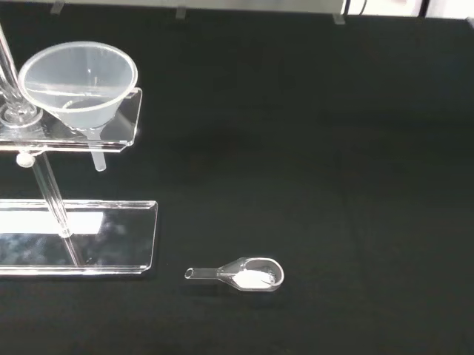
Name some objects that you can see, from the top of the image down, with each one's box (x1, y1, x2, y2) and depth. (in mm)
1. clear acrylic funnel stand: [0, 27, 158, 276]; 524 mm
2. translucent plastic funnel: [19, 41, 138, 129]; 396 mm
3. clear glass scoop: [184, 257, 284, 291]; 496 mm

